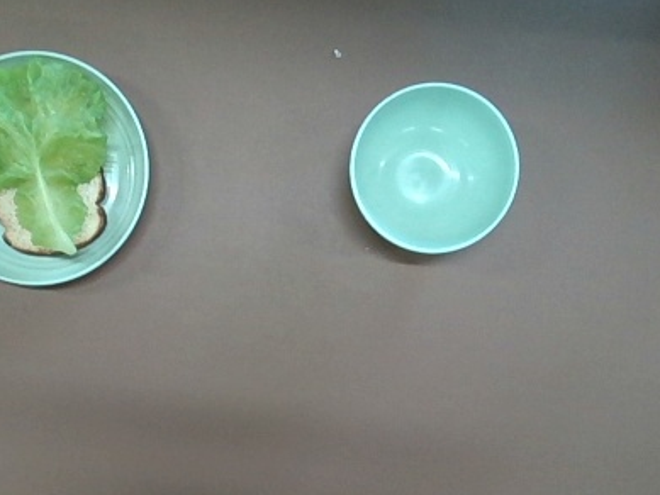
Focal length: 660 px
What does the mint-green bowl at column 433, row 165 measure across?
Options: 8 cm | 36 cm | 13 cm | 22 cm
13 cm

the depth at the mint-green bowl at column 433, row 165?
Options: 103 cm | 56 cm
56 cm

